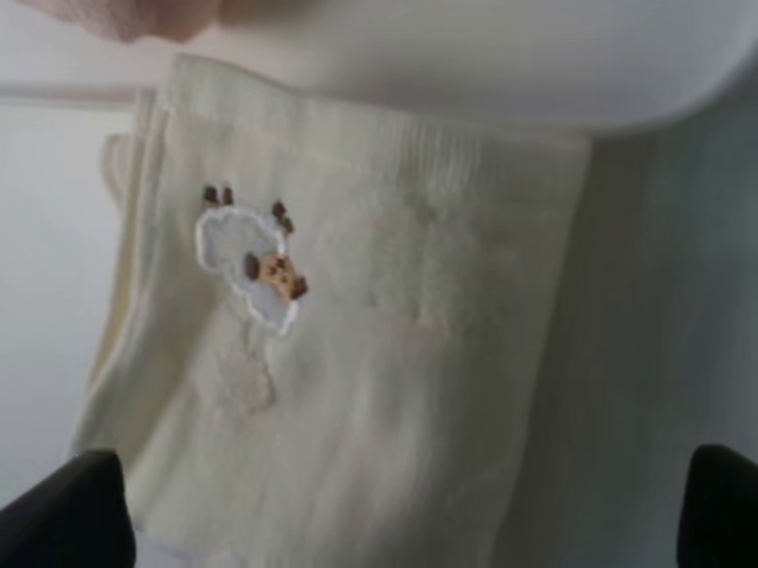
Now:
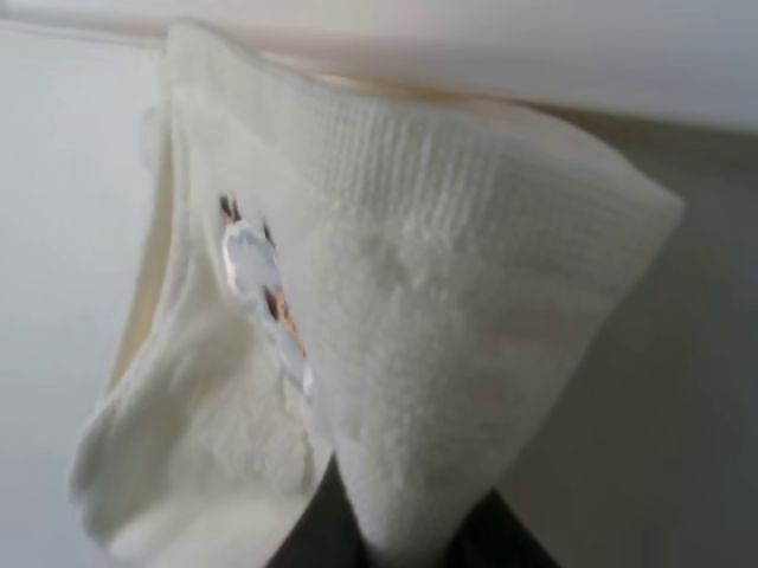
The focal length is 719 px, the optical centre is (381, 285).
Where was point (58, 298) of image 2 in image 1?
[18, 330]
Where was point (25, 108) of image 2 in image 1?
out of view
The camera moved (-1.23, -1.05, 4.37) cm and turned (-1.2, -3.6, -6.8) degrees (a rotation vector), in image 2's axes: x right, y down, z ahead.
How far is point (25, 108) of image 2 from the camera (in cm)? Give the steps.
Match in image 1: out of view, so can't triangulate
Estimated depth ≈ 29.3 cm
